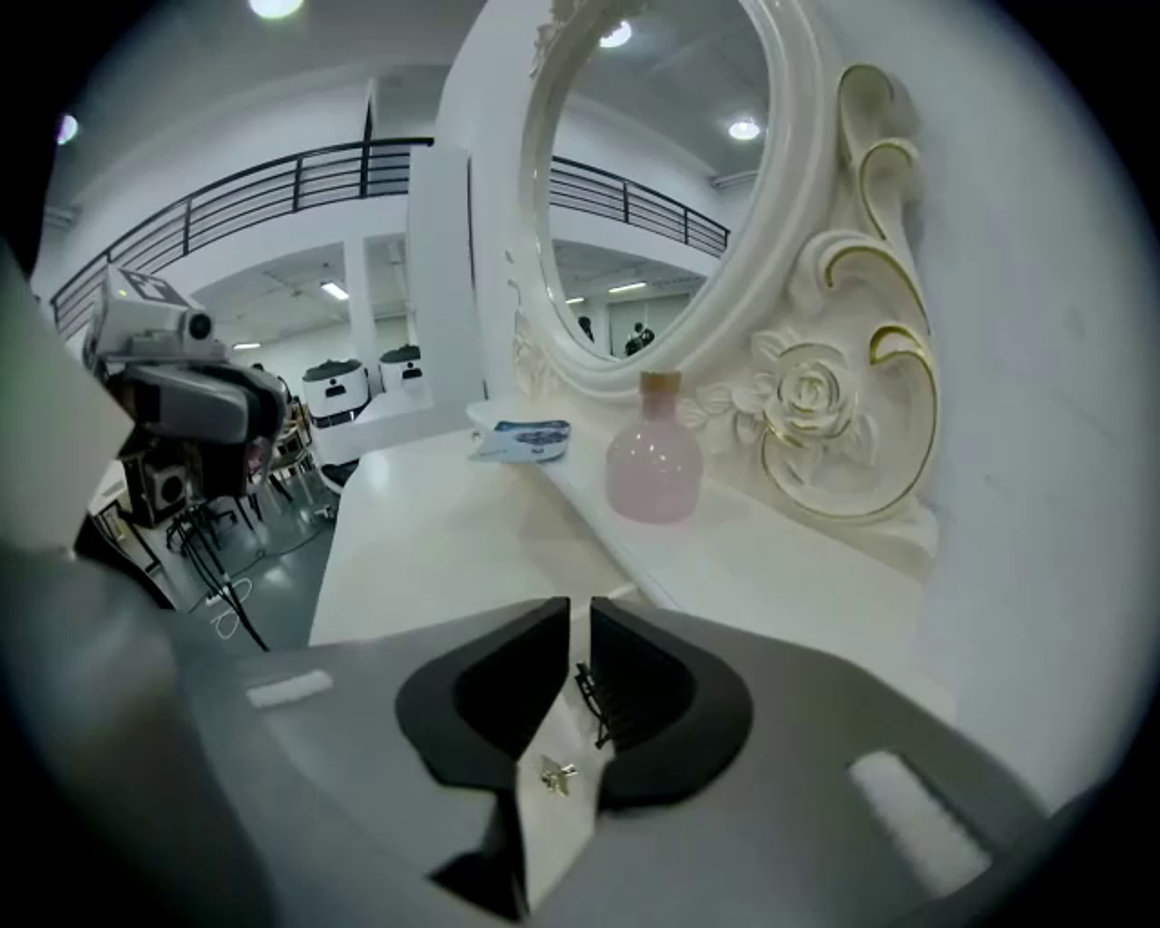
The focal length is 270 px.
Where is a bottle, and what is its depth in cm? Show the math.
Pixel: (651, 461)
Edges: (654, 372), (654, 522)
Span in pixels = 522 − 372 = 150 px
Real span ≈ 10.7 cm
Distance from the camera = focal length × real span / span in pixels = 270 × 10.7 / 150 = 19.3 cm
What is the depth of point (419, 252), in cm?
84.4
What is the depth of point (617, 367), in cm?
31.0
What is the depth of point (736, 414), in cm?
20.8
